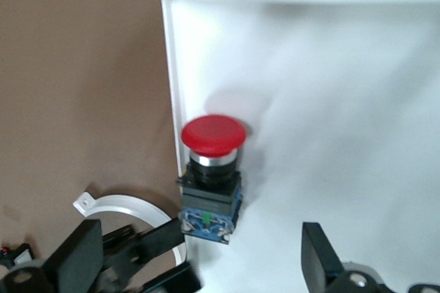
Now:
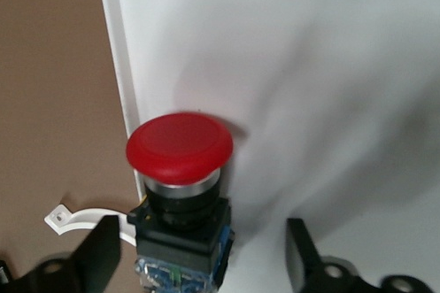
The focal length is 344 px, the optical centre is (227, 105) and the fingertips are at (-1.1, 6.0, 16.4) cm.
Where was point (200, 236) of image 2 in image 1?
[225, 192]
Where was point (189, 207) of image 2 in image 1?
[219, 172]
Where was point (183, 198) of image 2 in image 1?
[215, 166]
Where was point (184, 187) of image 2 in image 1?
[217, 158]
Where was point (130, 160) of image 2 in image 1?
[183, 140]
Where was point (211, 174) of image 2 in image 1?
[233, 152]
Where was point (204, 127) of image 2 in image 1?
[228, 123]
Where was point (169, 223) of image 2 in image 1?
[205, 183]
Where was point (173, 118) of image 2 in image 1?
[208, 117]
